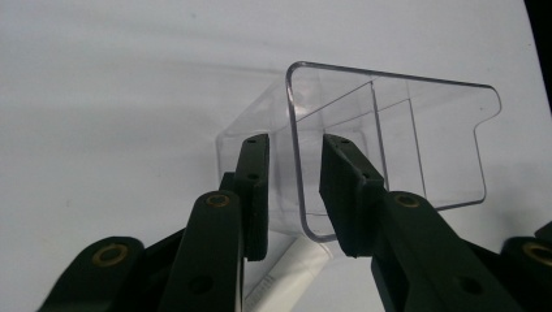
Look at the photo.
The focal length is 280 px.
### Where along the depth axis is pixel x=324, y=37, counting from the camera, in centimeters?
around 23.5 cm

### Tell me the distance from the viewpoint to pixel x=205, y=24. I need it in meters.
around 0.194 m

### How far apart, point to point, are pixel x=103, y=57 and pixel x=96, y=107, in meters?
around 0.030 m

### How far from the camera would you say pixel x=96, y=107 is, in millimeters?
around 159 mm

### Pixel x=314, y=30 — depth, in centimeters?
around 23.2 cm

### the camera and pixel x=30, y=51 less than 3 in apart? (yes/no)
no

